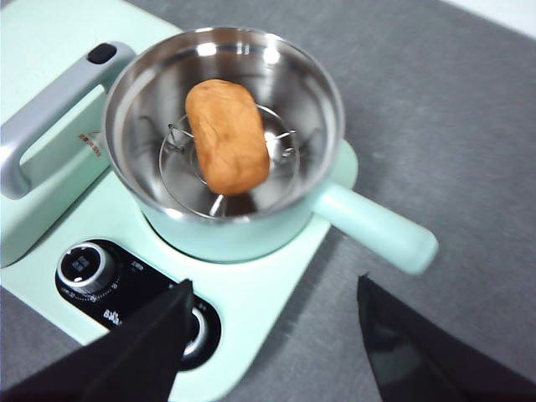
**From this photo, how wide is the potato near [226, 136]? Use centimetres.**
Approx. 4.8 cm.

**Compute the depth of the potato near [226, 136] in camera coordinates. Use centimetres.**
Approx. 24.5 cm.

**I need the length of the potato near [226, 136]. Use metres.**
Approx. 0.084 m.

